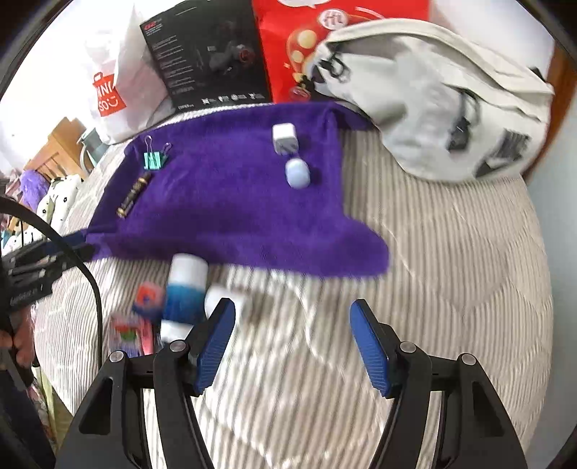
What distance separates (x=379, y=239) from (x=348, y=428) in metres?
0.164

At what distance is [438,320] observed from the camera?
16.2 centimetres

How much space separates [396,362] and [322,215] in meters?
0.152

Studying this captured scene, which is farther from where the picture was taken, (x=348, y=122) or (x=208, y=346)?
(x=348, y=122)

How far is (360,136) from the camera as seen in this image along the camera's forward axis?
0.266m

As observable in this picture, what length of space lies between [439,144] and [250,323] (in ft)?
0.805

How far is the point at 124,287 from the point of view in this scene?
8.23 inches

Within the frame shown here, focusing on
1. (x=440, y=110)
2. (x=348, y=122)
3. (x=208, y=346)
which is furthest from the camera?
(x=348, y=122)

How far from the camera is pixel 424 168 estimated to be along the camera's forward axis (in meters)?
0.204

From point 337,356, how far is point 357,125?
0.913 feet

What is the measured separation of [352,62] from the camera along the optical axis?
0.537ft

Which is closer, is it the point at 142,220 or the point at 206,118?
the point at 142,220

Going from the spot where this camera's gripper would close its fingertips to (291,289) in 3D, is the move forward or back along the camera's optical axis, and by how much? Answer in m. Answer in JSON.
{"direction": "forward", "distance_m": 0.060}

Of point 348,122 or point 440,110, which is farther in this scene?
point 348,122

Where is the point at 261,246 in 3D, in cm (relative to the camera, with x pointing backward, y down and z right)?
(-17.1, 0.0, -2.5)

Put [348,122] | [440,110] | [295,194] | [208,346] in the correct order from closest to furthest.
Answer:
[208,346], [440,110], [295,194], [348,122]

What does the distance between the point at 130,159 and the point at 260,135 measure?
0.224 m

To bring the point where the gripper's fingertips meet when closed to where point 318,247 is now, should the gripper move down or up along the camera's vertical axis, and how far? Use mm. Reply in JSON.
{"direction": "up", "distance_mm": 35}

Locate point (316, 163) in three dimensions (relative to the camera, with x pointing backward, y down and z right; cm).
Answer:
(-24.4, -9.5, 2.7)

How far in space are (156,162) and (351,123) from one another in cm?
29.0

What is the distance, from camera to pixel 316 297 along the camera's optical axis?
184 millimetres

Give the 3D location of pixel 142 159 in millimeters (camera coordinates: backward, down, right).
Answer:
(-289, -144, -253)

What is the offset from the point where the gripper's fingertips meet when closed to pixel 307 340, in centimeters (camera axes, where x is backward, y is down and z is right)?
(-4.0, 4.1, 1.1)

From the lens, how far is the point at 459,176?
19.1cm

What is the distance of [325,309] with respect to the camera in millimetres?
179

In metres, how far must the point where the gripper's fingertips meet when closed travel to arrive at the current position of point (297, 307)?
0.056

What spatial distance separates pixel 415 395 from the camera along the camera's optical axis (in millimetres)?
48
